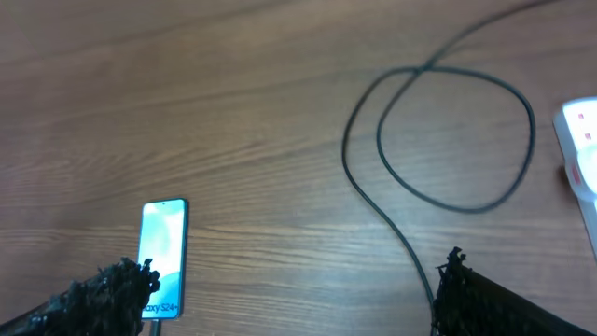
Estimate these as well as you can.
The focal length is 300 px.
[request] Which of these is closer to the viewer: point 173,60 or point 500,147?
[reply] Point 500,147
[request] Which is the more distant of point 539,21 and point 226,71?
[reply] Point 226,71
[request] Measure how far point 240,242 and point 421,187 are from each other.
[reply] Around 24 cm
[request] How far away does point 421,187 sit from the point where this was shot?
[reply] Around 36 cm
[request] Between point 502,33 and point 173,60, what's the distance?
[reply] Around 51 cm
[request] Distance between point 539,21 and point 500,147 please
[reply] Around 18 cm
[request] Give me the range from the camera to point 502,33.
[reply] Around 39 cm
